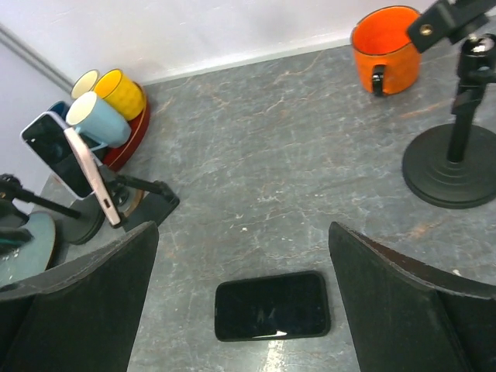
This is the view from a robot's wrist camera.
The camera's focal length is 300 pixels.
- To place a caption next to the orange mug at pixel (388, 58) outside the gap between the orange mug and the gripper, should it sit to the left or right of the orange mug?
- right
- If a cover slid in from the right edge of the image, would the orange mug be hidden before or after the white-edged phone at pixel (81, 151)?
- before
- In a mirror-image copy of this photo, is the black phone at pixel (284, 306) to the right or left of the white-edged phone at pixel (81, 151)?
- left
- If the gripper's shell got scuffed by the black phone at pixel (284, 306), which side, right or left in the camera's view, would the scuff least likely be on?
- left
